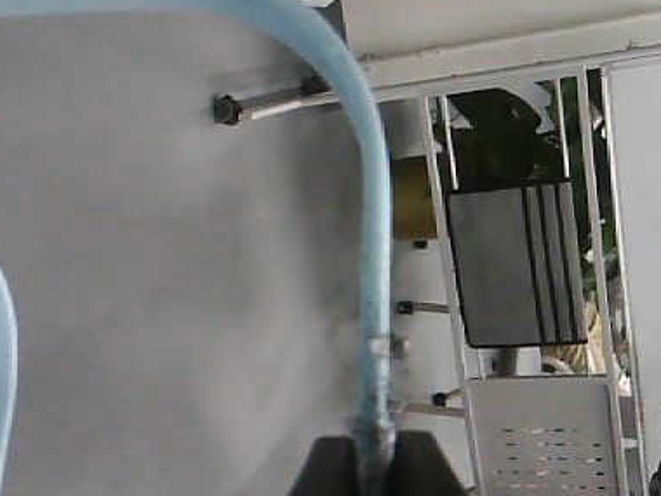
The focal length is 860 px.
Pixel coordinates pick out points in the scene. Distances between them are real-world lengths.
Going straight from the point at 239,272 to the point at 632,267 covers 0.88 m.
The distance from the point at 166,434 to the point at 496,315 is 0.86 m.
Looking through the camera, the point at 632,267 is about 1.91 m away.
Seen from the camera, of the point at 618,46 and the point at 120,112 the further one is the point at 618,46.
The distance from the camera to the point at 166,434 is 1.56 m.
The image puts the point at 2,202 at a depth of 1.27 m.
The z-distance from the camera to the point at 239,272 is 1.86 m.
